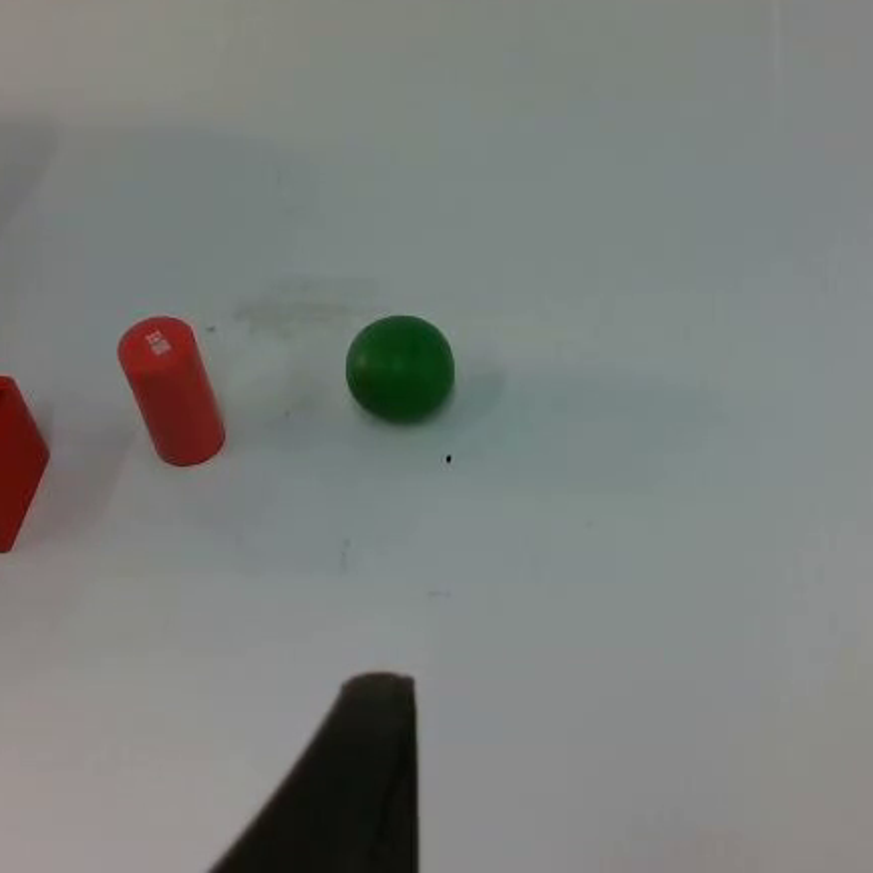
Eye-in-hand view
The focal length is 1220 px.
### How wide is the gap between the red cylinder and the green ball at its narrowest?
Approximately 5.2 cm.

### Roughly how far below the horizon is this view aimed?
Approximately 50°.

